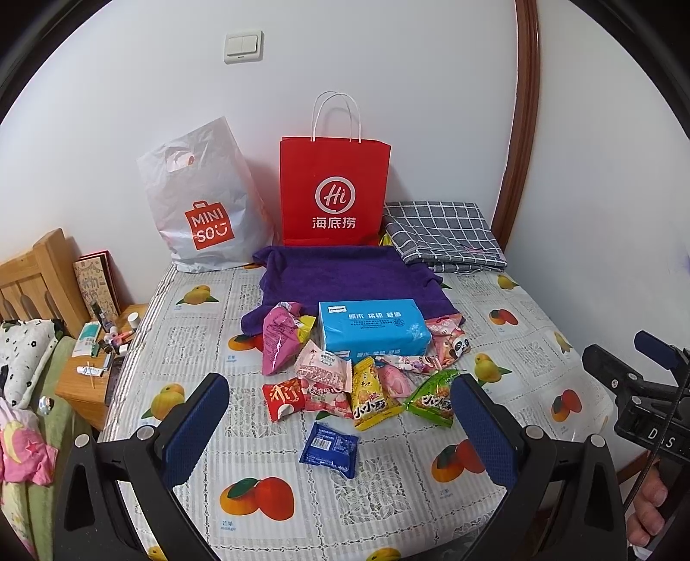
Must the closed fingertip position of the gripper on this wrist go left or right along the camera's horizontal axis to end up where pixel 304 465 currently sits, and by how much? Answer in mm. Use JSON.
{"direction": "left", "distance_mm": 41}

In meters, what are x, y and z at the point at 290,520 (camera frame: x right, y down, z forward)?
(-0.052, 0.233, 0.204)

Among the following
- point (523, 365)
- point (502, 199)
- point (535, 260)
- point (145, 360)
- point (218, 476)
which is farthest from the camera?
point (502, 199)

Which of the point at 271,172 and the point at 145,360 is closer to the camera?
the point at 145,360

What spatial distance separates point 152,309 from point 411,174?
2.323ft

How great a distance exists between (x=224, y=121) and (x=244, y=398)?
47.5cm

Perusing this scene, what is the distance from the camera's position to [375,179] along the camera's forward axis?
52.1 centimetres

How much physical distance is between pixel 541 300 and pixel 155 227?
1.164 meters

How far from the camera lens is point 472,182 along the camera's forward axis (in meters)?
0.686

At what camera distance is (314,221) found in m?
0.561

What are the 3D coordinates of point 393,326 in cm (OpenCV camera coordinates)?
(7.7, 3.7, 37.1)

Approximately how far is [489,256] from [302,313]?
522mm

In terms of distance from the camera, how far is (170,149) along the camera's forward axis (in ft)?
1.126

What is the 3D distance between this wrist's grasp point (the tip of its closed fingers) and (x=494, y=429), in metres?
0.080

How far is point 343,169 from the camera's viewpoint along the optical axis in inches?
19.46

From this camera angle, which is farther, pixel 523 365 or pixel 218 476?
pixel 523 365

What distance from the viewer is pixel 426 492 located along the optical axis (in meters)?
0.235

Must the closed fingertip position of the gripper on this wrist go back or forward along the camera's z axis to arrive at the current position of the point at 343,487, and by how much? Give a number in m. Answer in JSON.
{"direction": "forward", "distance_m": 0.110}

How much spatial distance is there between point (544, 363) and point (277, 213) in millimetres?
703

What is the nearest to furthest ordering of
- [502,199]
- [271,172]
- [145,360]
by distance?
[145,360] < [271,172] < [502,199]

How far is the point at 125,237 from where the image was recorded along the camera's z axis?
0.575 m

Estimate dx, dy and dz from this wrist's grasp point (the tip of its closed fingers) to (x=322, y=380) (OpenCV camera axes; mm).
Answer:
(-22, 66, 191)

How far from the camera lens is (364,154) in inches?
19.01

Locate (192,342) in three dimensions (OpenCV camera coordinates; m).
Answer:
(-0.243, 0.070, 0.385)

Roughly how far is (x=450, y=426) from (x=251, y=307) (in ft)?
1.246

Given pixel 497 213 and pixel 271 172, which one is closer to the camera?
pixel 271 172

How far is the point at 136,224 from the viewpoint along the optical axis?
0.564 meters
